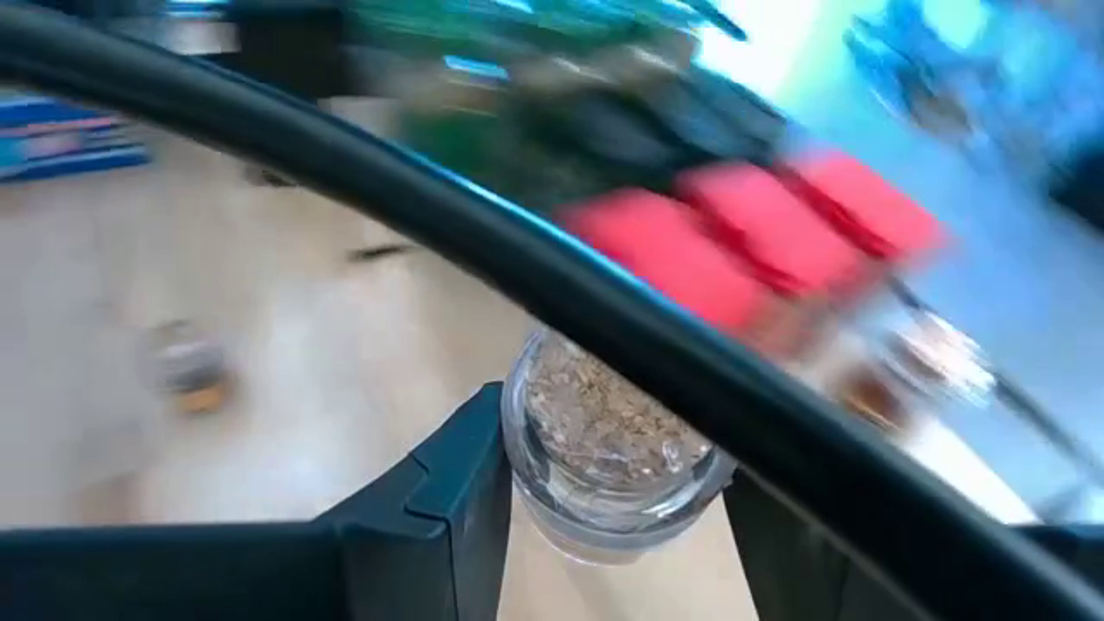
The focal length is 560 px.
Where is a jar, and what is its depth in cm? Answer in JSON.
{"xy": [623, 475], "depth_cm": 9.0}
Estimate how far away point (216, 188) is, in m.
0.483
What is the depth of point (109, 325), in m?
0.385
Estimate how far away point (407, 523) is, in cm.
5.8
